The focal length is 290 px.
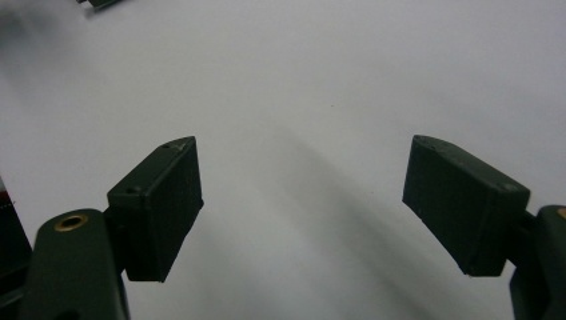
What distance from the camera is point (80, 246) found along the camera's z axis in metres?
0.061

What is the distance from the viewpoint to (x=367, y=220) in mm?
140

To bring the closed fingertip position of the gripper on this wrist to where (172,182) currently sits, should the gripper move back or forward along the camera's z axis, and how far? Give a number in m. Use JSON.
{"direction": "back", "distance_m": 0.031}

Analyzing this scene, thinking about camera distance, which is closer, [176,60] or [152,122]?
[152,122]

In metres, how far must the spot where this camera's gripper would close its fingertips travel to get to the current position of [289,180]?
0.047

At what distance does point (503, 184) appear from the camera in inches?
2.71

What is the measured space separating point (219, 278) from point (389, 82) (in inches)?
5.70

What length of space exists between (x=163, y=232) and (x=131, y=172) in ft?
0.061

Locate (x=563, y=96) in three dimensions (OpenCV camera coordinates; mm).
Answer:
(141, -32, 145)

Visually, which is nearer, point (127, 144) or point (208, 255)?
point (208, 255)

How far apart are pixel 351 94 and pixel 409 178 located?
3.44 inches

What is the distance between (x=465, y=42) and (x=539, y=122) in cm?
6.4

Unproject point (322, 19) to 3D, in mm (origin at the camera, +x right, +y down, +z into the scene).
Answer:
(29, -102, 210)

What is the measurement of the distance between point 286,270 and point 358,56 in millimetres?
137

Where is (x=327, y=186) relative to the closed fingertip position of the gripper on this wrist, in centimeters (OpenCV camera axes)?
(1.5, 0.7, 4.0)

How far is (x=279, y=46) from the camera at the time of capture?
0.680ft

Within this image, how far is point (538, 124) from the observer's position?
14.1cm

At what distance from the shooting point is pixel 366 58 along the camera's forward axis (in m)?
0.185

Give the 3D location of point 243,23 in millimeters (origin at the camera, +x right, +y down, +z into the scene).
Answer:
(-31, -107, 227)

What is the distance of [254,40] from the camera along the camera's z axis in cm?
21.5

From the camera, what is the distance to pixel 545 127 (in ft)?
0.459

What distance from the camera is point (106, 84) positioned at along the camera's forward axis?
23.2 centimetres

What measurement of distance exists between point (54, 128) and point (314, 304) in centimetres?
23.0

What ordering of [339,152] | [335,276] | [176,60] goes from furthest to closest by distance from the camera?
[176,60] → [339,152] → [335,276]

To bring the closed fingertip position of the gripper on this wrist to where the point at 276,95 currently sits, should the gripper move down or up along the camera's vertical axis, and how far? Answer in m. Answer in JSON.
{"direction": "up", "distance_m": 0.048}

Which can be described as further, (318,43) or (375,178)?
(318,43)

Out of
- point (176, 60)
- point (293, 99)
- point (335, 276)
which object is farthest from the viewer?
point (176, 60)
